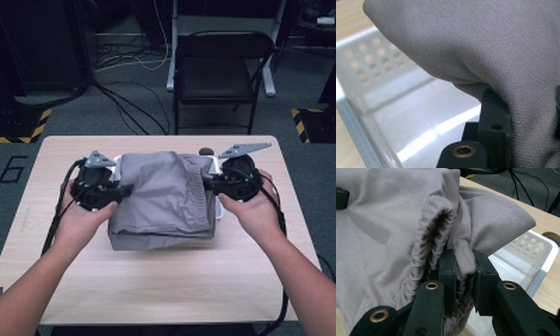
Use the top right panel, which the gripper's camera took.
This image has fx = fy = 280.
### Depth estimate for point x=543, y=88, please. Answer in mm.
That's 88 millimeters.

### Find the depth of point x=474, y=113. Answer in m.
0.336 meters, roughly.

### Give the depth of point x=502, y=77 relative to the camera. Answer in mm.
Roughly 88 millimeters from the viewpoint.

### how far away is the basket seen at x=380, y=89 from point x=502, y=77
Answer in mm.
Straight line: 291 millimeters.

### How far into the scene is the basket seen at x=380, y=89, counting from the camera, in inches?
It's about 14.3 inches away.

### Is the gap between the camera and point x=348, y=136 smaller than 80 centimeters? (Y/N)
Y

